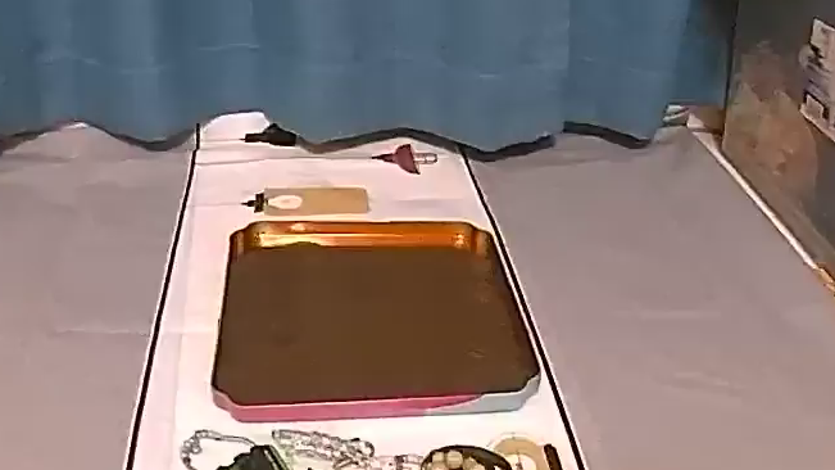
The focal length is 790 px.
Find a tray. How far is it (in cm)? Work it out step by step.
Location: (343, 315)
Edges: (221, 319), (523, 319)
Apparent size = 523 − 221 = 302 px
Real size ≈ 26.1 cm
Distance from the camera = focal length × real size / apparent size = 790 × 26.1 / 302 = 68.3 cm
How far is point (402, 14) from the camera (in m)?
0.81
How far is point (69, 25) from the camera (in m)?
0.87
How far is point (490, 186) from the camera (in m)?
0.85
